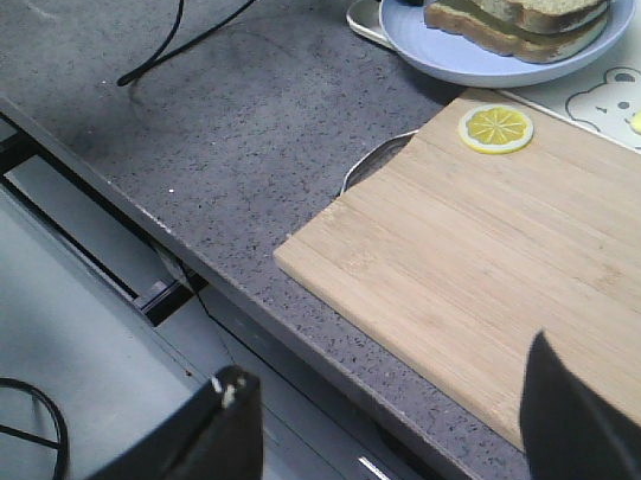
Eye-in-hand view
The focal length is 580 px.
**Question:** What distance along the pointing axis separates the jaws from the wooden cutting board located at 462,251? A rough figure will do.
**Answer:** 27cm

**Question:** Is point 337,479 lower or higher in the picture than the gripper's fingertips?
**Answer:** Lower

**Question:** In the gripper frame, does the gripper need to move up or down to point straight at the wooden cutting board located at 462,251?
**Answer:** Down

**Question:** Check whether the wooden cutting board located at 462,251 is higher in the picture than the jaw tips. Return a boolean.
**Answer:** True

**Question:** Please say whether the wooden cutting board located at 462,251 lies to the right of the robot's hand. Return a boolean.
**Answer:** True

